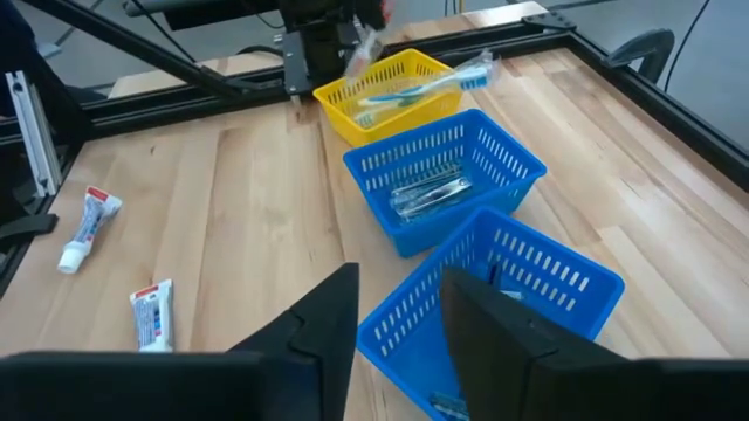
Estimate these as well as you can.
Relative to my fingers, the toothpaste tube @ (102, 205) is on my left.
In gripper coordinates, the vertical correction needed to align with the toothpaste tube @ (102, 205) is 82 millimetres down.
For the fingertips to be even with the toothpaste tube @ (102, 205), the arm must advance 290 millimetres.
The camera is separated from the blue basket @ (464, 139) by 401 millimetres.
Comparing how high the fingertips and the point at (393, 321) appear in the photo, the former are higher.
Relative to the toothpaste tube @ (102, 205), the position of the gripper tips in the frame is lower.
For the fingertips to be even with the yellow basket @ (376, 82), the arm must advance 414 millimetres.
